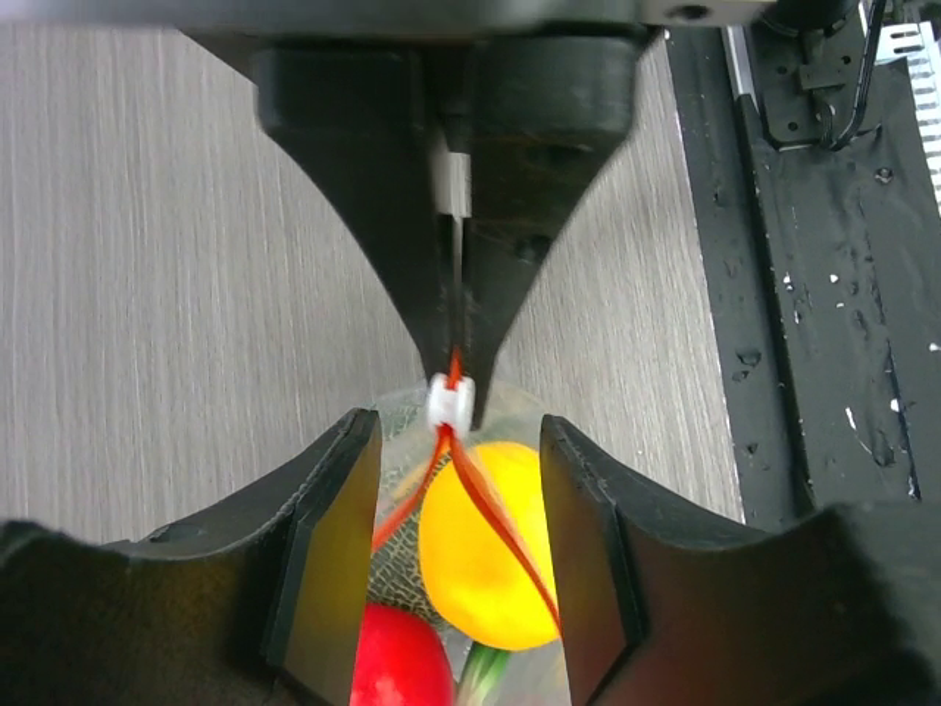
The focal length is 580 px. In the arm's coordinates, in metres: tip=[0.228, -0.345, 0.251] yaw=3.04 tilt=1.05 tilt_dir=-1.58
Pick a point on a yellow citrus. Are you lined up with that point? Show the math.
Yellow citrus: at (478, 587)
Spot straight below the gripper: (458, 427)
Error right in the picture ~ -0.004 m
Error up in the picture ~ -0.055 m
Picture right, in the arm's axes = (cos(yaw), sin(yaw)) = (cos(3.04), sin(3.04)) = (-0.995, 0.101)
Picture up, in the arm's axes = (-sin(yaw), cos(yaw)) = (-0.101, -0.995)
Move = error right * picture right + error up * picture up = -0.004 * (-0.995, 0.101) + (-0.055) * (-0.101, -0.995) = (0.010, 0.054) m
Goal = tip + move = (0.228, -0.345) + (0.010, 0.054) = (0.238, -0.291) m
Distance to move = sqrt(0.010**2 + 0.054**2) = 0.055 m
Lined up (within 0.02 m)? 0.055 >= 0.02, so no
